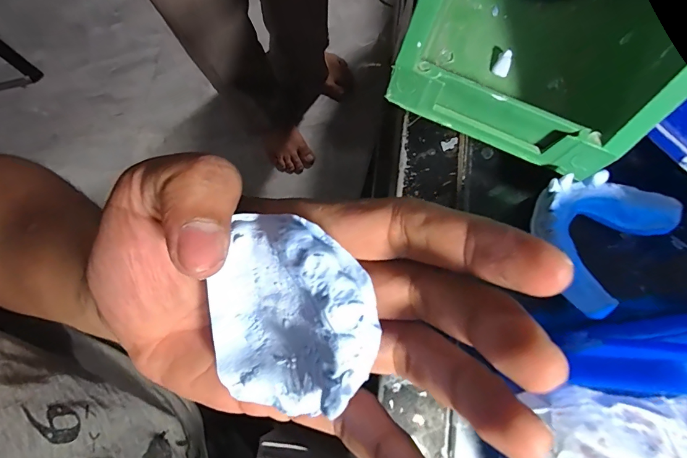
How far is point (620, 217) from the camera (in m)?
0.167
